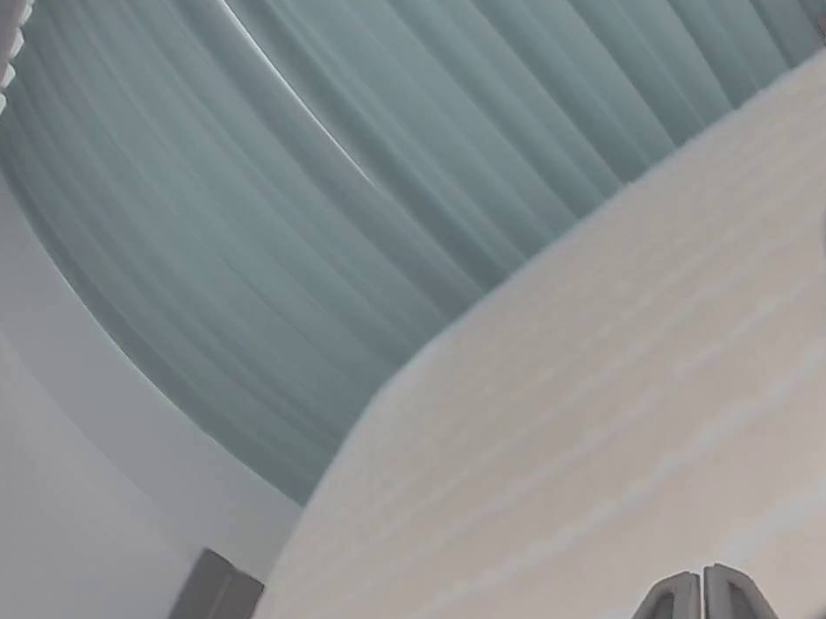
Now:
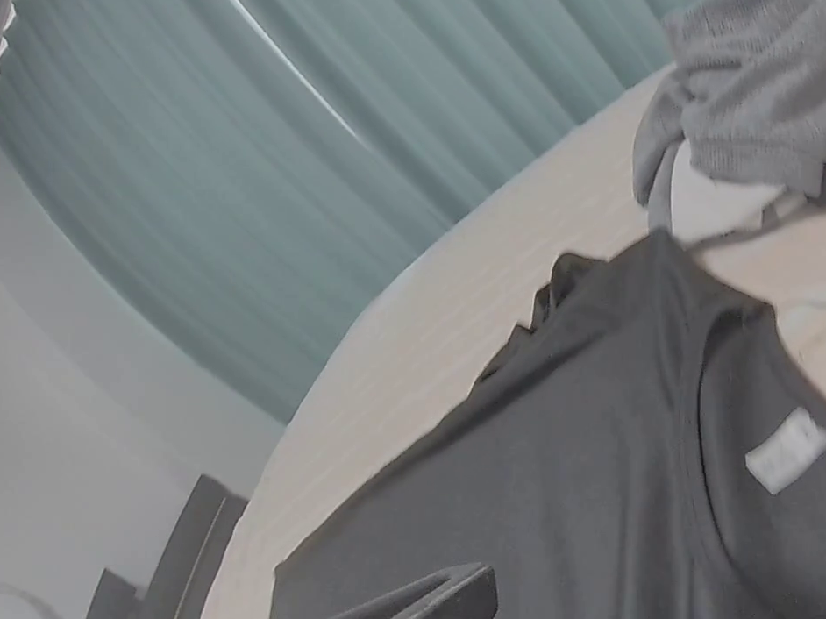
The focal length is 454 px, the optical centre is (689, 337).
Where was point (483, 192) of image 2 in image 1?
[519, 256]
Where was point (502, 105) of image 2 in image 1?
[537, 158]
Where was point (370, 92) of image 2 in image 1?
[391, 142]
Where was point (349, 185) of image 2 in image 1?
[367, 244]
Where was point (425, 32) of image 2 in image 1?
[452, 76]
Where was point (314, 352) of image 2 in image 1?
[329, 421]
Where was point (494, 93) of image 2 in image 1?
[529, 144]
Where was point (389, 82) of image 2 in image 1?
[412, 132]
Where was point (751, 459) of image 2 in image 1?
out of view
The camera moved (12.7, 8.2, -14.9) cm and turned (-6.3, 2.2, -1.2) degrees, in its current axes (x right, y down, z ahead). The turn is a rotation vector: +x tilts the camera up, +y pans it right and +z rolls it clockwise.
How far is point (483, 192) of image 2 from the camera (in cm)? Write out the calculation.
In image 1: (519, 256)
Lens distortion: too large to triangulate
Depth ≈ 148.4 cm
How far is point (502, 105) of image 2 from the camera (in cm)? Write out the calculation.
In image 1: (537, 158)
Lens distortion: too large to triangulate
Depth ≈ 131.7 cm
